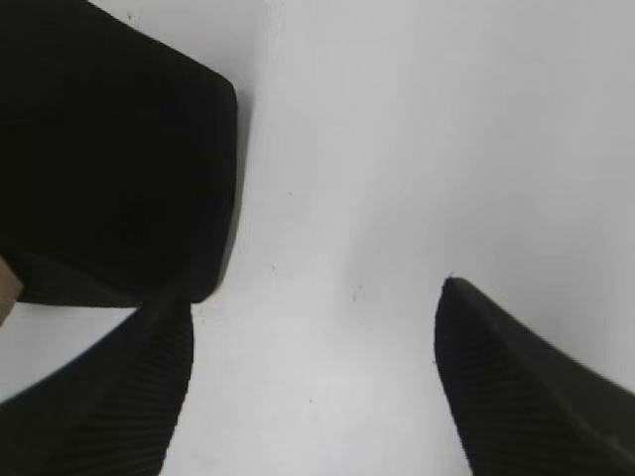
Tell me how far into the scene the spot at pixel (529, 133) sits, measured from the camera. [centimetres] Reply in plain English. Estimated at 30.7 cm.
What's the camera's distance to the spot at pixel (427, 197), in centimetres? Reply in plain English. Estimated at 31.5 cm.
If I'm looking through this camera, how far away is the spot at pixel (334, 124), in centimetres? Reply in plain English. 33.4 cm or so.
